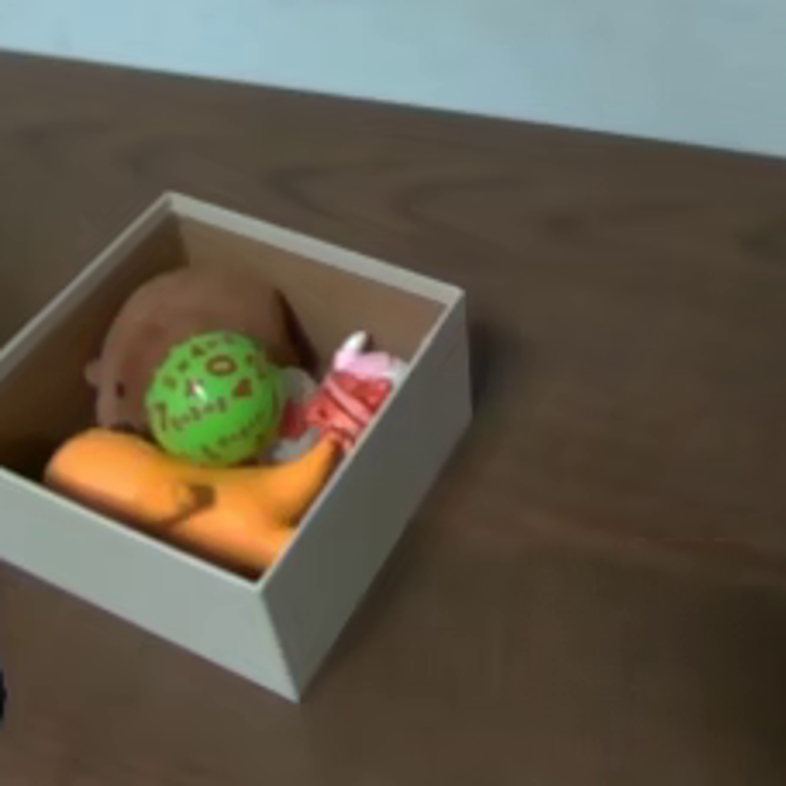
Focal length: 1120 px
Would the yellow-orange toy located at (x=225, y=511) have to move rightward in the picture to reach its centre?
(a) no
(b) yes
b
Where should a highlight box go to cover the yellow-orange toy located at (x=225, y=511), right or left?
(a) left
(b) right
a
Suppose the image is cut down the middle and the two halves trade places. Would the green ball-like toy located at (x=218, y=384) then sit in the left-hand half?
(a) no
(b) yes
a
